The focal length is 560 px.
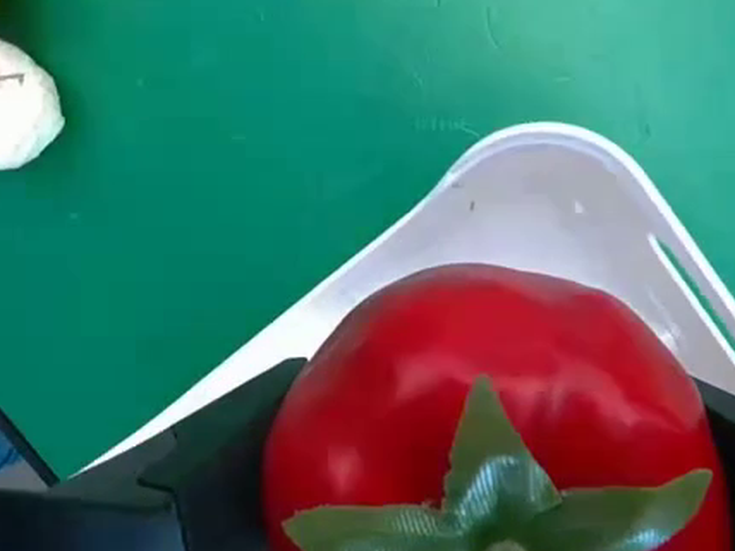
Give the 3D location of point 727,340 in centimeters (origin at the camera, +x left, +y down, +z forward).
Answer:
(-12.5, 2.3, 17.9)

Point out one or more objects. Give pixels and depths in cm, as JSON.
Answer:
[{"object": "red round fruit", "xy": [488, 407], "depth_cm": 6.4}]

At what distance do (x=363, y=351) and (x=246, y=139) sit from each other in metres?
0.151

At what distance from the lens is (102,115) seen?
0.728ft

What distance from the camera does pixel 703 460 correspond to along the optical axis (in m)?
0.068

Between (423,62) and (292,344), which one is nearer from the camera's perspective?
(423,62)

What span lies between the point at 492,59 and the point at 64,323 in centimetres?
20.2

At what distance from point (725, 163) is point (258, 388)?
16.0 cm

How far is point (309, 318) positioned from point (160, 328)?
66 mm

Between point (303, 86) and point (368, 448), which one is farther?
point (303, 86)

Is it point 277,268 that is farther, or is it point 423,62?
point 277,268

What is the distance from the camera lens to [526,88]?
0.178 metres

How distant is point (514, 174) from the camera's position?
18.4 centimetres

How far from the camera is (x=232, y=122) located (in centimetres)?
20.8

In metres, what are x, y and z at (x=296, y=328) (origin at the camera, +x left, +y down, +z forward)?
(0.026, 0.021, 0.218)

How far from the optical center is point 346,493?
2.67 inches

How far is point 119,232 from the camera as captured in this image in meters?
0.232

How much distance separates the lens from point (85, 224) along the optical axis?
235mm
